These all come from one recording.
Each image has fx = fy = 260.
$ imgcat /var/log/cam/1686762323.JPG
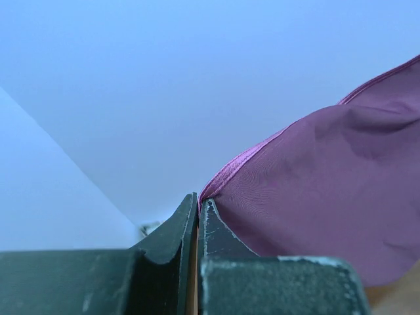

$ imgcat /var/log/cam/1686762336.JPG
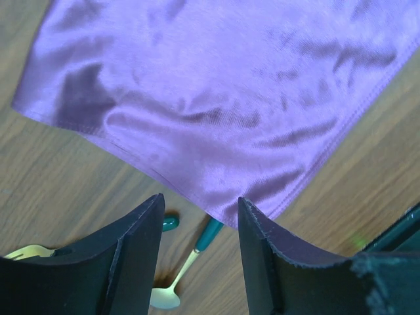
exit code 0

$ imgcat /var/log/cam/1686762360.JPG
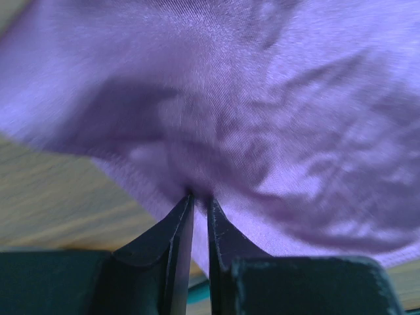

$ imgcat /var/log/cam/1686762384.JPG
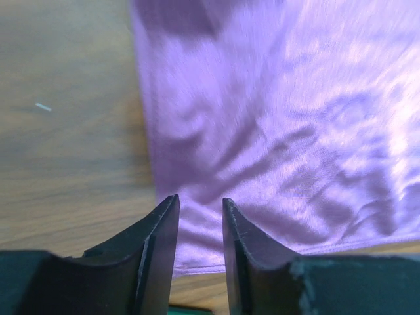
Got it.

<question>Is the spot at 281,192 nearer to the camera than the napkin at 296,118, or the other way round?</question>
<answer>the napkin at 296,118</answer>
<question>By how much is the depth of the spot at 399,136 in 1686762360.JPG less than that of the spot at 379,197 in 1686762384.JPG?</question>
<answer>0.082 m</answer>
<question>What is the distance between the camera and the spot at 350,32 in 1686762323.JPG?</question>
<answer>approximately 0.484 m</answer>
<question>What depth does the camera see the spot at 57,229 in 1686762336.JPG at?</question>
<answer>approximately 0.244 m</answer>
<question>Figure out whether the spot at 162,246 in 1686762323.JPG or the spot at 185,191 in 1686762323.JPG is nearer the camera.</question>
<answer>the spot at 162,246 in 1686762323.JPG</answer>
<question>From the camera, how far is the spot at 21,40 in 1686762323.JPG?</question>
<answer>approximately 0.377 m</answer>
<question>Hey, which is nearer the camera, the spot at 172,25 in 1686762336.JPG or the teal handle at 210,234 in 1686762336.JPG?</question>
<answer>the spot at 172,25 in 1686762336.JPG</answer>
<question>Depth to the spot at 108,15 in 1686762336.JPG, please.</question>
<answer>approximately 0.187 m</answer>
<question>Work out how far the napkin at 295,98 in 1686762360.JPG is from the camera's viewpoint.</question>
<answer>approximately 0.116 m</answer>
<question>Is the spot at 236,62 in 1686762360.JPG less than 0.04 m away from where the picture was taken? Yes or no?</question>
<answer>no</answer>
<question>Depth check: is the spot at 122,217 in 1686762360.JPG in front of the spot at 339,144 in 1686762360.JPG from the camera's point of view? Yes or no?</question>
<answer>no</answer>
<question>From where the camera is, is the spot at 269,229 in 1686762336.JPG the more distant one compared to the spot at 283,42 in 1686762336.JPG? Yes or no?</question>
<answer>no</answer>
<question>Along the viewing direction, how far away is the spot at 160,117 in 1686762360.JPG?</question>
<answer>approximately 0.110 m</answer>
